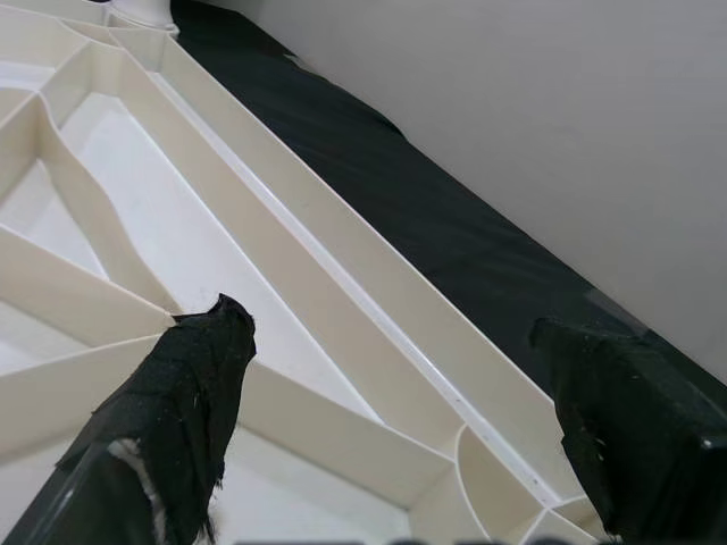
Depth reading at the surface at [266, 228], in m? Tell me briefly.
That's 0.258 m.
What depth would a depth sensor at the camera report for the surface at [582, 368], in m? Tell me briefly.
The depth is 0.084 m.
Depth of the surface at [102, 245] from the viewer, in m? Tell me briefly.
About 0.210 m from the camera.
Find the distance between the surface at [102, 245] and the surface at [331, 469]. I need it in m. Tell me briefly.
Roughly 0.142 m.
Which one's further back, the surface at [637, 425] or the surface at [331, 469]? Tell me briefly.
I'd go with the surface at [331, 469].
The surface at [153, 452]: less than 0.04 m from camera?
No.
